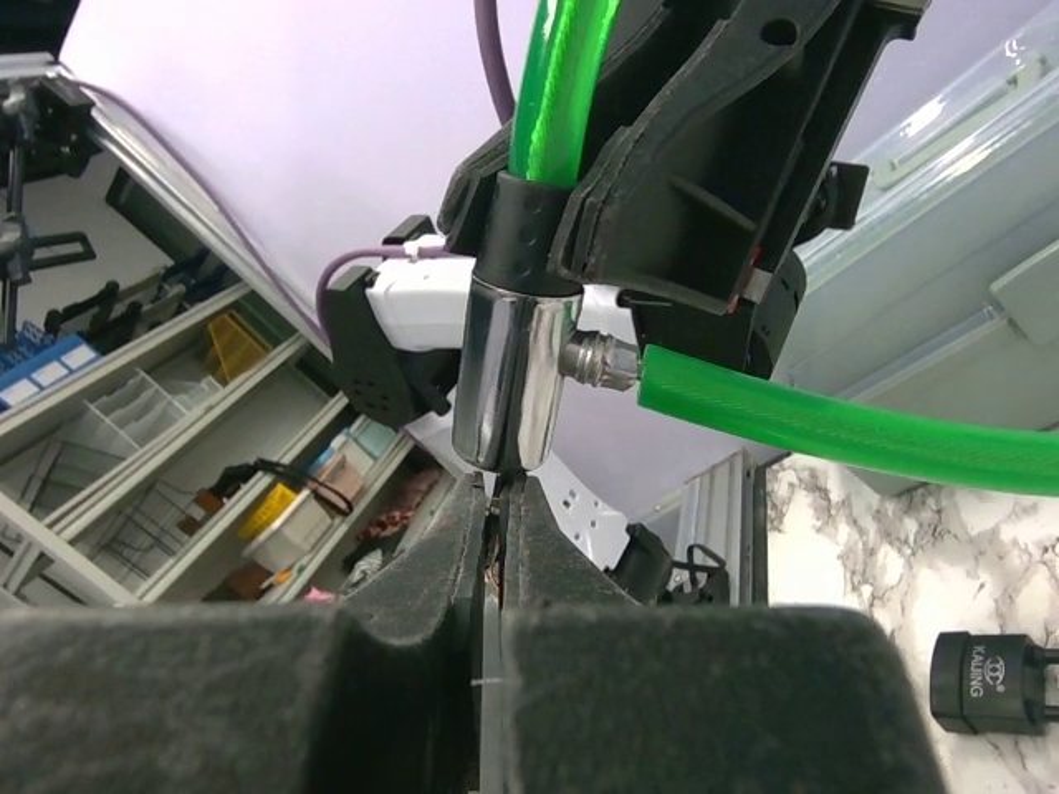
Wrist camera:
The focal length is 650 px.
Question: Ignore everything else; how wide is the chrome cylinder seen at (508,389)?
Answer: It's about 20 millimeters across.

